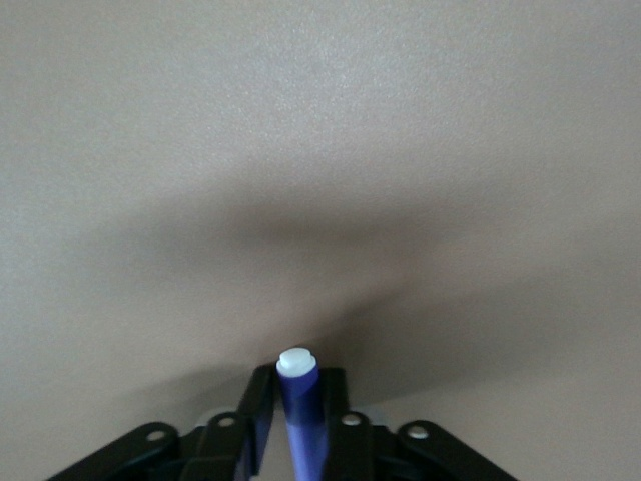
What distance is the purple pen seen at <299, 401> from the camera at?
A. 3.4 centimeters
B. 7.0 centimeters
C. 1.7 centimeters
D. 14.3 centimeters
D
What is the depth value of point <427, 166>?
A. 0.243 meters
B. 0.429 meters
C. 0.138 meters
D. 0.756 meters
C
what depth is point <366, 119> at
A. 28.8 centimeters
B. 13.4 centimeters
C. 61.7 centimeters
B
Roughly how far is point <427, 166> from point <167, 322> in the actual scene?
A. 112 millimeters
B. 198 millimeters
A
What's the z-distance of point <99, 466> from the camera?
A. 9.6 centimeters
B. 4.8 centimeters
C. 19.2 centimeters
A
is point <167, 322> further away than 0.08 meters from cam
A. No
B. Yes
B
